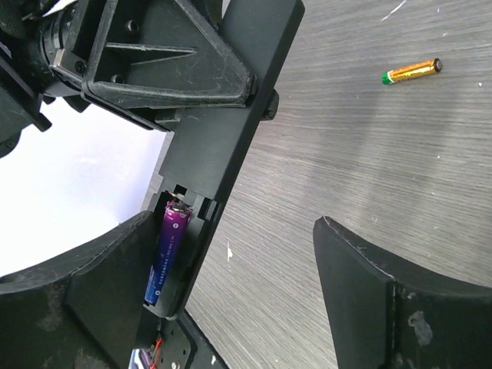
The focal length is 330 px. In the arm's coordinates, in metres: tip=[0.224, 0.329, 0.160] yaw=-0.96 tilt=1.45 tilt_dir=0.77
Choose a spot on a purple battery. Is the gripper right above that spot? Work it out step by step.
Purple battery: at (177, 211)
Where the gripper would land: (234, 223)
Error right in the image: about 0.000 m
Error up in the image: about -0.002 m
Image right, in the arm's axes = (cos(yaw), sin(yaw)) = (cos(-0.96), sin(-0.96)) = (0.574, -0.819)
Image up, in the arm's axes = (-sin(yaw), cos(yaw)) = (0.819, 0.574)
Move = error right * image right + error up * image up = 0.000 * (0.574, -0.819) + (-0.002) * (0.819, 0.574) = (-0.002, -0.001) m
Goal = tip + move = (0.224, 0.329) + (-0.002, -0.001) = (0.222, 0.328) m
Length of the move = sqrt((-0.002)^2 + (-0.001)^2) = 0.002 m
Lined up (within 0.02 m)? 0.002 < 0.02, so yes
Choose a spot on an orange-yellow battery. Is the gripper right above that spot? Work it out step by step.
Orange-yellow battery: at (430, 67)
Where the gripper would land: (234, 223)
Error right in the image: about 0.061 m
Error up in the image: about 0.134 m
Image right, in the arm's axes = (cos(yaw), sin(yaw)) = (cos(-0.96), sin(-0.96)) = (0.574, -0.819)
Image up, in the arm's axes = (-sin(yaw), cos(yaw)) = (0.819, 0.574)
Move = error right * image right + error up * image up = 0.061 * (0.574, -0.819) + 0.134 * (0.819, 0.574) = (0.145, 0.027) m
Goal = tip + move = (0.224, 0.329) + (0.145, 0.027) = (0.369, 0.356) m
Length of the move = sqrt(0.145^2 + 0.027^2) = 0.147 m
Lined up (within 0.02 m)? 0.147 >= 0.02, so no
